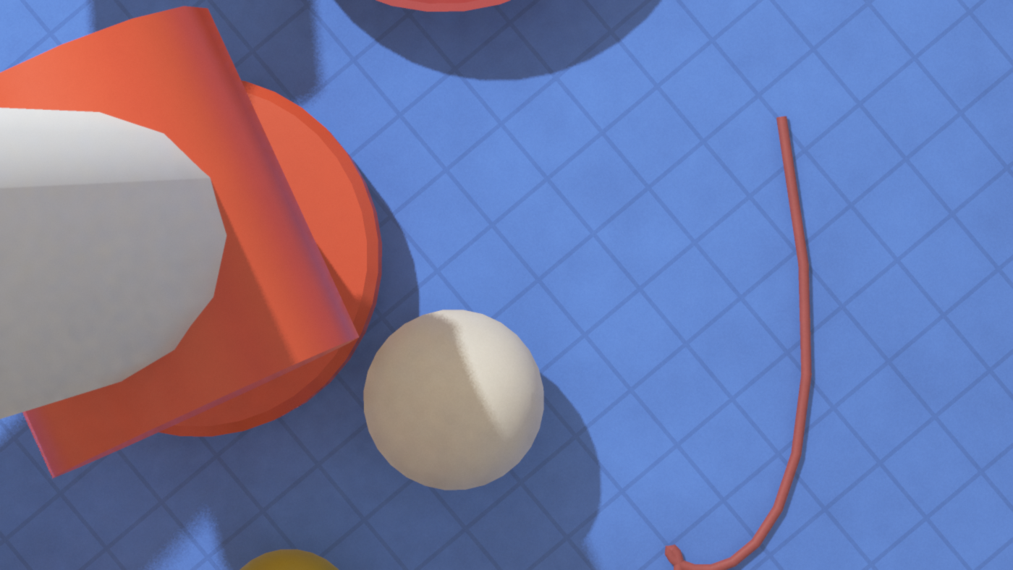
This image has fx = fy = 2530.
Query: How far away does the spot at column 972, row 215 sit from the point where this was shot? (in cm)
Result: around 96.9 cm
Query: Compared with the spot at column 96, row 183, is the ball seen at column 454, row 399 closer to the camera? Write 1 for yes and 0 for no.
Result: 0
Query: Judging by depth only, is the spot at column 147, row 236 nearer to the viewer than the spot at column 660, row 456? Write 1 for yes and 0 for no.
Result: 1
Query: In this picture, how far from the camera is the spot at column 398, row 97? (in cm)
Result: around 96.9 cm
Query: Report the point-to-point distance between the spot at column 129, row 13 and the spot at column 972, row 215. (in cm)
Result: around 33.2 cm
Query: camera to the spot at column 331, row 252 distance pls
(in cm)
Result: around 93.4 cm
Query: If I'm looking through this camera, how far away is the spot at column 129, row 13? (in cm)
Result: around 97.0 cm
